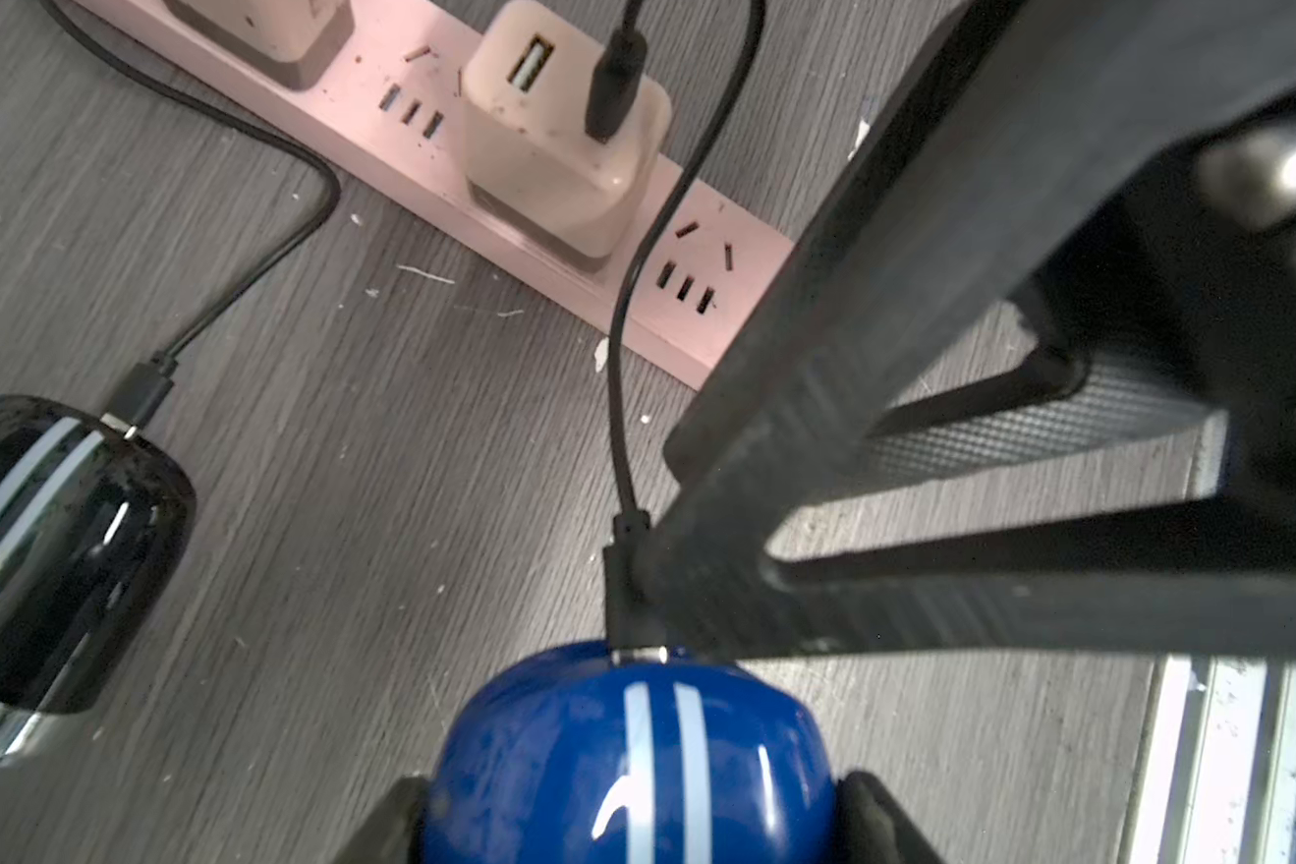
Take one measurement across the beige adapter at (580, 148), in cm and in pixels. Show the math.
Real size ≈ 4.4 cm
Endpoints: (463, 73), (644, 190)
Size in pixels = √((644 − 463)² + (190 − 73)²) = 216 px
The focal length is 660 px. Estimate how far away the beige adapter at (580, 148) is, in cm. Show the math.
Distance from the camera = focal length × real size / size in pixels = 660 × 4.4 / 216 = 13.4 cm
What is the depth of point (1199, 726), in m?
0.23
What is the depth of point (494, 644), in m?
0.18
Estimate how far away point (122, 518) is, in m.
0.15
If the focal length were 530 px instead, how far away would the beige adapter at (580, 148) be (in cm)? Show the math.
Distance from the camera = focal length × real size / size in pixels = 530 × 4.4 / 216 = 10.8 cm
